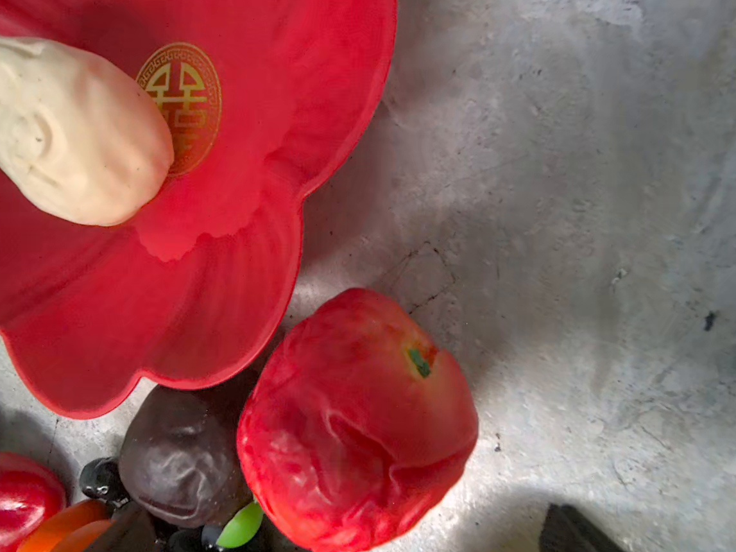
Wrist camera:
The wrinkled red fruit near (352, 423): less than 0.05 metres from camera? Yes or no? no
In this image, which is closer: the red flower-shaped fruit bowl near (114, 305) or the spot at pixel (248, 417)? the spot at pixel (248, 417)
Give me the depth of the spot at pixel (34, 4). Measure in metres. 0.215 metres
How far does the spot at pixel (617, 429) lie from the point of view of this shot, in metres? 0.146 metres
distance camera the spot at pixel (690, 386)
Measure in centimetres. 13.9 centimetres
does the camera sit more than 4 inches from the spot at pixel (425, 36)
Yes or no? yes
